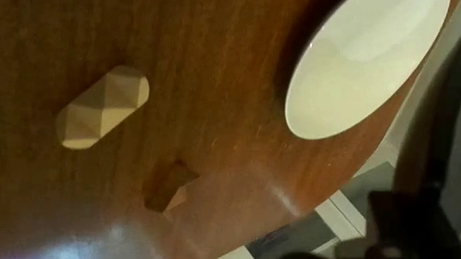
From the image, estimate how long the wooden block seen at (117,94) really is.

The object referred to as the wooden block seen at (117,94) is roughly 7.4 centimeters long.

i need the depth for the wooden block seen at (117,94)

The distance between the camera and the wooden block seen at (117,94) comes out to 40.5 centimeters.

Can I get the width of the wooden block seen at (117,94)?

Edge to edge, the wooden block seen at (117,94) spans 3.2 centimeters.

